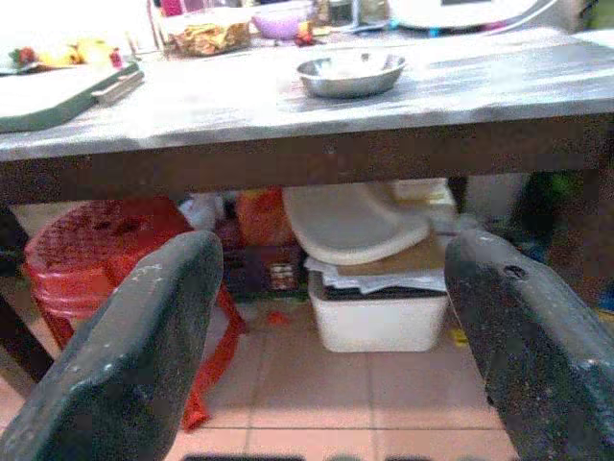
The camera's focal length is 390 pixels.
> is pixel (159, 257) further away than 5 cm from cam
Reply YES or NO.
YES
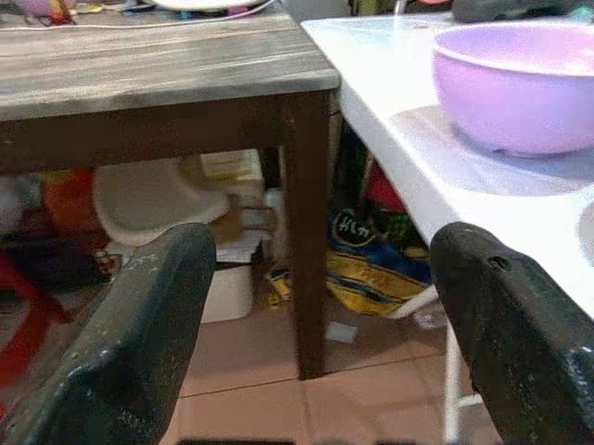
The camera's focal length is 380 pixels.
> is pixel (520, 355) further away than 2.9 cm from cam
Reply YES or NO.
YES
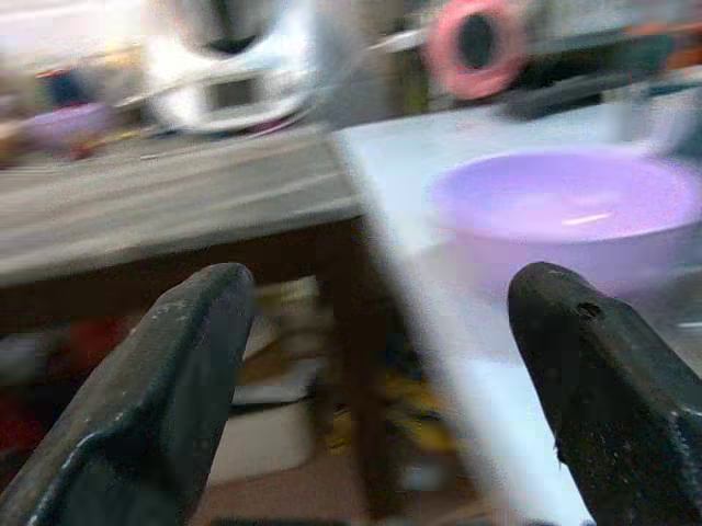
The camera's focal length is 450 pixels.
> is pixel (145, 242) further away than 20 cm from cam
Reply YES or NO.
YES
